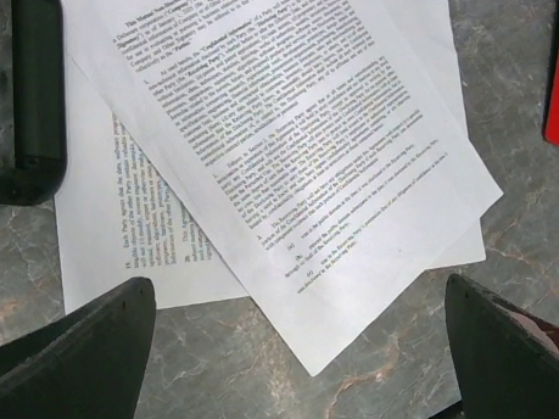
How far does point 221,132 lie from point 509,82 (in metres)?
0.252

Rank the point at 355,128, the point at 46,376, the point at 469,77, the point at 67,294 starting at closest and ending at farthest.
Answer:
1. the point at 46,376
2. the point at 67,294
3. the point at 355,128
4. the point at 469,77

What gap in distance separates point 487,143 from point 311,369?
226 mm

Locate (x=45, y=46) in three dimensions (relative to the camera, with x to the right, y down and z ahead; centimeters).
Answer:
(-12.3, -8.6, 28.5)

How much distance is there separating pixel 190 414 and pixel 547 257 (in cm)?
30.4

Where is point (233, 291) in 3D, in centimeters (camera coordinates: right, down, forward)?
(-2.8, 5.1, 32.4)

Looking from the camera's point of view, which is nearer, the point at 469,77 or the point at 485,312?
the point at 485,312

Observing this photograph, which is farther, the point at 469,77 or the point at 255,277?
the point at 469,77

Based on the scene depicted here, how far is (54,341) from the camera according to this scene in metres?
0.097

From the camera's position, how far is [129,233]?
0.307 m

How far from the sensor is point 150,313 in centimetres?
14.5

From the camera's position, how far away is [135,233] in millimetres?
309

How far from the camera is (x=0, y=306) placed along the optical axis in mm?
280

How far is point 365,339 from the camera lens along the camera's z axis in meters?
0.352

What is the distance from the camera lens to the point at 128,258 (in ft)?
1.003

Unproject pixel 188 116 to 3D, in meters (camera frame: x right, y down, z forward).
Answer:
(-0.055, -0.057, 0.326)

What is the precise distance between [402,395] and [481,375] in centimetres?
26.1

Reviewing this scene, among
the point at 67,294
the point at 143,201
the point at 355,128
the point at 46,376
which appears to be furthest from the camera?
the point at 355,128

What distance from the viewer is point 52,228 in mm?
294

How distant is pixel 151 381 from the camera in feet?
0.990

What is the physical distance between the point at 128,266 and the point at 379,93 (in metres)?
0.209

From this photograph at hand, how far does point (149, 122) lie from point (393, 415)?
250 millimetres

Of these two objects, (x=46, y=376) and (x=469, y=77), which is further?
(x=469, y=77)
